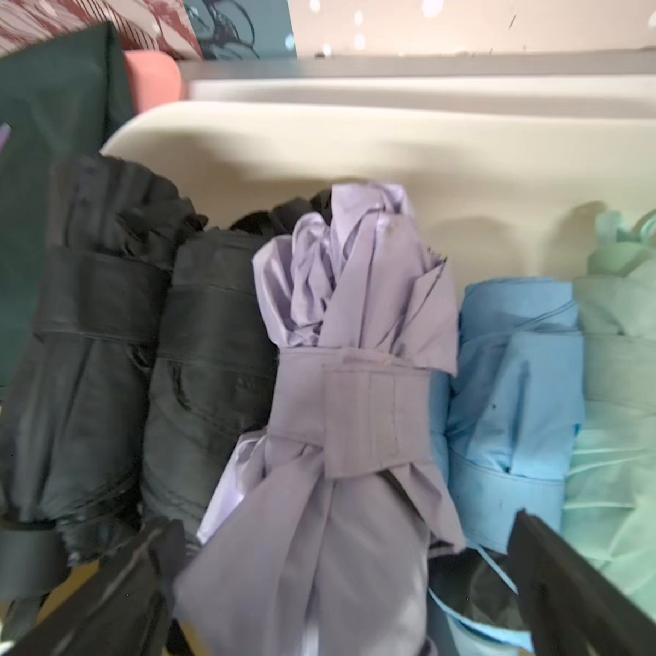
forward TCP travel left to the lilac umbrella at (356,340) (millimetres): 49
the lilac umbrella at (356,340) lateral position vs fingertips (millimetres): right by 4
the blue umbrella at (514,370) left-right offset from the fingertips (millimetres): right by 69
closer_to_gripper the black umbrella at (208,351) vs the storage box at (498,143): black umbrella
fingertip plane to the blue umbrella at (514,370) (millimetres): 65
